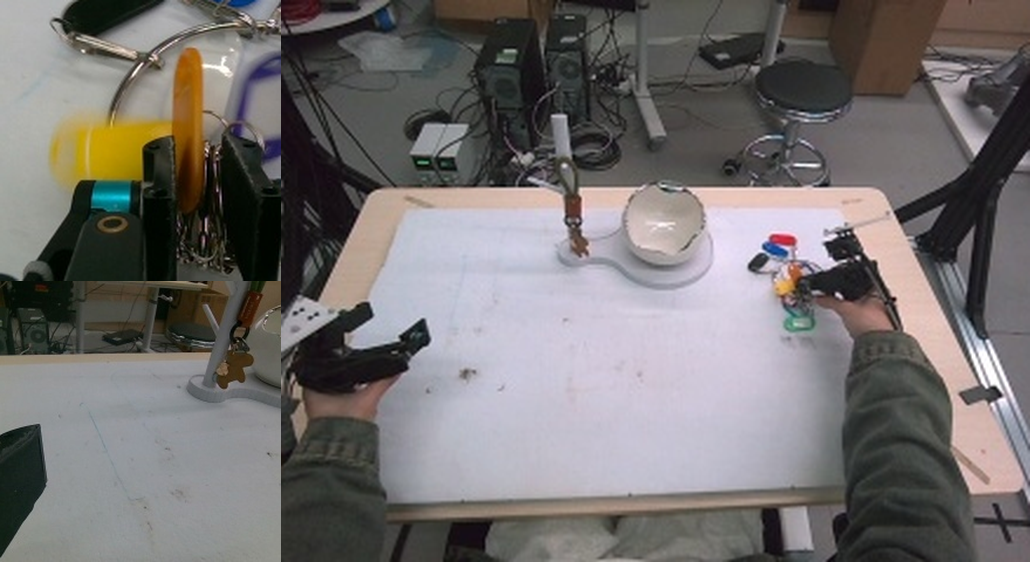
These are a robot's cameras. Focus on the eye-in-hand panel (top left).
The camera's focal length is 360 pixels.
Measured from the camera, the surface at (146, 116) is 5.2 inches away.
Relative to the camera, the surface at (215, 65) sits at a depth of 5.1 inches.
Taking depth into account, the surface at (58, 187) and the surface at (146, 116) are 1.6 inches apart.
